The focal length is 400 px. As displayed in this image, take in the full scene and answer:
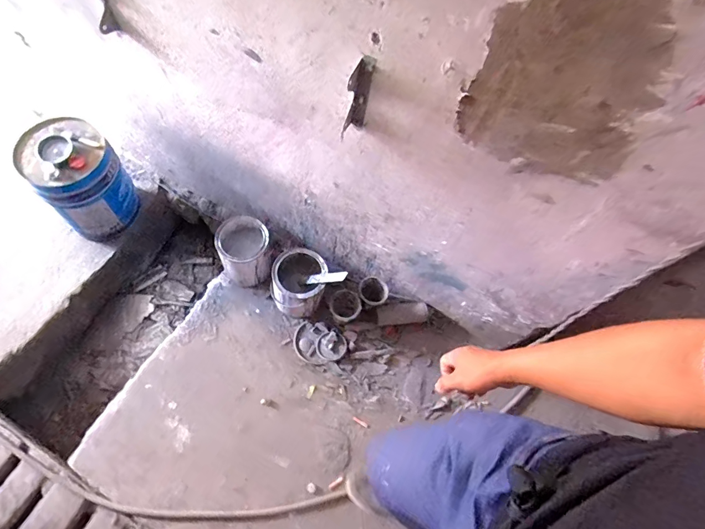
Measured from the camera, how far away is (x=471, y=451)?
579mm

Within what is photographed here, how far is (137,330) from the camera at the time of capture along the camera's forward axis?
58.95 inches

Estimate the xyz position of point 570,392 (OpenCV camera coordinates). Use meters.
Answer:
(0.246, 0.147, 0.487)

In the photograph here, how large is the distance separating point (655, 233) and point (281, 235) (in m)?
1.071

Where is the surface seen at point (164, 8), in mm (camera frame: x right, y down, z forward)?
(-403, -547, 813)

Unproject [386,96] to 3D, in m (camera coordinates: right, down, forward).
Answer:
(0.059, -0.314, 0.756)

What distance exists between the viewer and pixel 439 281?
122.0cm

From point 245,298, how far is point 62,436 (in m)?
0.803

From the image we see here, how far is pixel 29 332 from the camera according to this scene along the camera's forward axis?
1247mm

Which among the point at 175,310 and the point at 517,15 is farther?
the point at 175,310

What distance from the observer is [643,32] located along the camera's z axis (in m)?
0.514

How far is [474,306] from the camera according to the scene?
4.036ft

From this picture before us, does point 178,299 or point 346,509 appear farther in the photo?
point 178,299

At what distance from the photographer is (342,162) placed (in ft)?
3.172

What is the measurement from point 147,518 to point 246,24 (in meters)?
1.262

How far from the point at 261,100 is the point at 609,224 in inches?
29.58

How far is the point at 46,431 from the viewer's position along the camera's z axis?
1271 mm

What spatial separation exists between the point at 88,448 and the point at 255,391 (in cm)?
52.2

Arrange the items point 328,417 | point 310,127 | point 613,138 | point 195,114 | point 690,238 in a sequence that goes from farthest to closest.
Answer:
1. point 328,417
2. point 195,114
3. point 310,127
4. point 690,238
5. point 613,138

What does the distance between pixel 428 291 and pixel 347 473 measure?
58.4cm

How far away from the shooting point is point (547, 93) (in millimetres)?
630

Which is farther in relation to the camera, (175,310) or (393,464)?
(175,310)

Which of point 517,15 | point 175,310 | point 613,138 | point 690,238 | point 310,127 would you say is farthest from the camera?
point 175,310
